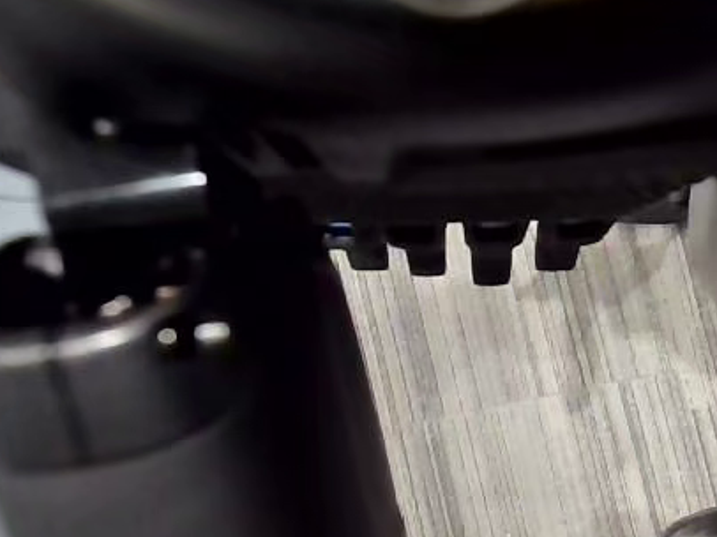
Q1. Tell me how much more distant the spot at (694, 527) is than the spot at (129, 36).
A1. 443 millimeters.

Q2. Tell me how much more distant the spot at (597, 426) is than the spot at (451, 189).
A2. 523 millimeters.

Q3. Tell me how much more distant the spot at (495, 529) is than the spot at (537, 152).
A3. 546 millimeters.

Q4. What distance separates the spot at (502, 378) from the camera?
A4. 612 millimeters.

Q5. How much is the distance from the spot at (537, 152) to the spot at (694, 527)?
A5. 600 millimeters.

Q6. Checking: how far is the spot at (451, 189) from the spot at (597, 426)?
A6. 619 millimeters.

